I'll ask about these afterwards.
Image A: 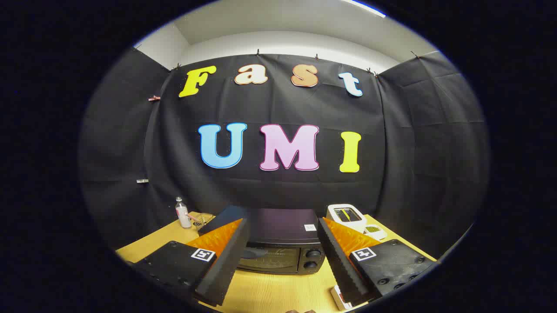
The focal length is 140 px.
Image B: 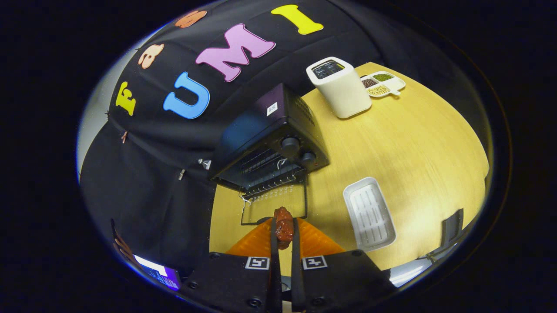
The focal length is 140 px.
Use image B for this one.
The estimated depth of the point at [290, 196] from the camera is 39.7 centimeters.
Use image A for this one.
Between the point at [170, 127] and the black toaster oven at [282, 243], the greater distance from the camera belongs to the point at [170, 127].
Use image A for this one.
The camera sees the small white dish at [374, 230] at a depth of 48.7 centimeters.
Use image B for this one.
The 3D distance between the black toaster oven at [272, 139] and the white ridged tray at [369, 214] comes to 25.7 centimeters.
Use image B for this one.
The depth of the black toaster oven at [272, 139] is 26.0 centimeters.
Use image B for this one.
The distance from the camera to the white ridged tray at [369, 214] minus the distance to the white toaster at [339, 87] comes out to -4.7 centimeters.
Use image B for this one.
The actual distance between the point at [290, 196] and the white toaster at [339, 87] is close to 35.8 centimeters.
